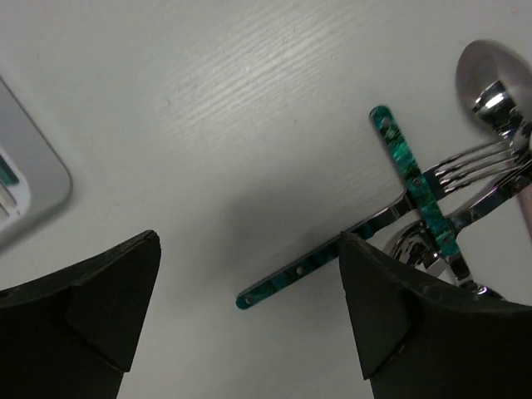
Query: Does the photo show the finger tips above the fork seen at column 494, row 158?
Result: no
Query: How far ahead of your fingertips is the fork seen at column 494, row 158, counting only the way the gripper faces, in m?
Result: 0.081
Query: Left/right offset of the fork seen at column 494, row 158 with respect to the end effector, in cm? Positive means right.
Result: 16.4
